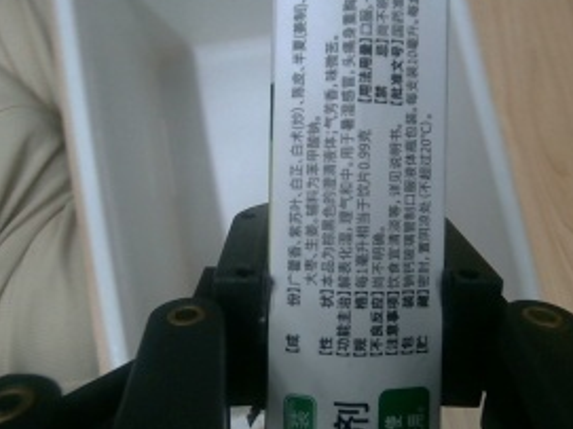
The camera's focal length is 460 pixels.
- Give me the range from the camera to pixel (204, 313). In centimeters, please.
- ~7.5 centimetres
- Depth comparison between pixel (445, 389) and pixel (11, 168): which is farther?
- pixel (11, 168)
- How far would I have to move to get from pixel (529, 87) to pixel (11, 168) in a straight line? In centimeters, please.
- ~39.6 centimetres
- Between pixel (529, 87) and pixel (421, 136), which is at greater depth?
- pixel (529, 87)
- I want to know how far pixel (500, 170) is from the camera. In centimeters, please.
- ~18.8 centimetres
